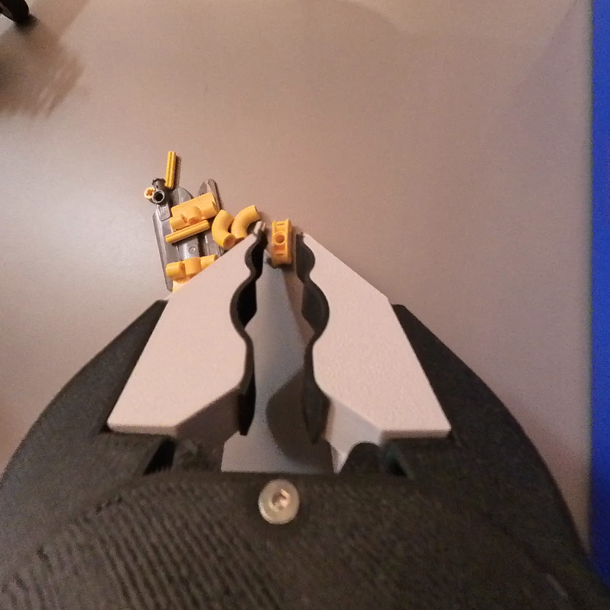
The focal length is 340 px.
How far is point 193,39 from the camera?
7.94 inches

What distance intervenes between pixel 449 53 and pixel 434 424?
0.192 metres

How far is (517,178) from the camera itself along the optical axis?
0.153 meters

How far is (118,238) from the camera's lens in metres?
0.178

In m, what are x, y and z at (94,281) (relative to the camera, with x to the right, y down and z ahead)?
(-0.114, -0.013, 0.175)

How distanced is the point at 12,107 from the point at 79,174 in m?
0.097

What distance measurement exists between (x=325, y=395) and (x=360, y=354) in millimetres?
14

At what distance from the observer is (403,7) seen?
0.596ft

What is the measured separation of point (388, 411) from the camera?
2.78 inches

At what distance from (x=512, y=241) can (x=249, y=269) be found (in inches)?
4.48

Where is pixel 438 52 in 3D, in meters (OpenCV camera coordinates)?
(0.070, -0.135, 0.172)

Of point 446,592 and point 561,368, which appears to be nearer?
point 446,592

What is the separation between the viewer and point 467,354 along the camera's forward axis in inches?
5.58

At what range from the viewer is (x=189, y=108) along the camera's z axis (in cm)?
19.0

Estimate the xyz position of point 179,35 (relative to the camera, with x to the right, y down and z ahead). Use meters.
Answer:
(-0.085, -0.182, 0.205)

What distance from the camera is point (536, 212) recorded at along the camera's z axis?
0.487 ft

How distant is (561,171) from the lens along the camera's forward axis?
0.493 ft

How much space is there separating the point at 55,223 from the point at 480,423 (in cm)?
22.7

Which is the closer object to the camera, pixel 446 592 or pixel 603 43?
pixel 446 592
